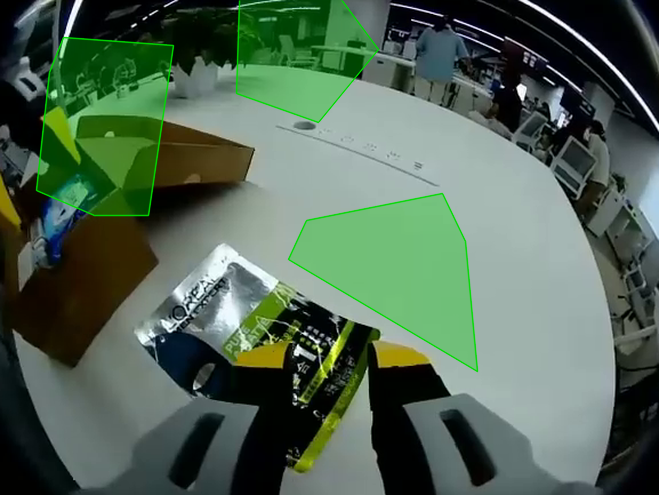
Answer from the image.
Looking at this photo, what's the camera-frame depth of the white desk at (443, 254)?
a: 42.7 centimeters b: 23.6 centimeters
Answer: b
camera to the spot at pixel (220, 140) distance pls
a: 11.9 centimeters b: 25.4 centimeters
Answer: b
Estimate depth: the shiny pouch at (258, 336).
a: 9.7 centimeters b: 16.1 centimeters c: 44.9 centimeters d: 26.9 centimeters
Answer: b
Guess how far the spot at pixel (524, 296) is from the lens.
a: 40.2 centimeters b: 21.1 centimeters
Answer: b
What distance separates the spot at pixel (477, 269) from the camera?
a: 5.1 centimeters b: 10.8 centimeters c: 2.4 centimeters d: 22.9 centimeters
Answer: d
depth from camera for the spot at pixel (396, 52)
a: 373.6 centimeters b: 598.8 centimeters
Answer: a
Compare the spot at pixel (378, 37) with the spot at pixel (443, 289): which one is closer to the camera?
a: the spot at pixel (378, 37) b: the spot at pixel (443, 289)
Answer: b
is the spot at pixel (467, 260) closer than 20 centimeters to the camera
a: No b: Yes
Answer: a
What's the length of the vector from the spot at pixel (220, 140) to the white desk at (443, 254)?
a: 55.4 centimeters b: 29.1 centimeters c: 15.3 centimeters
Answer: b
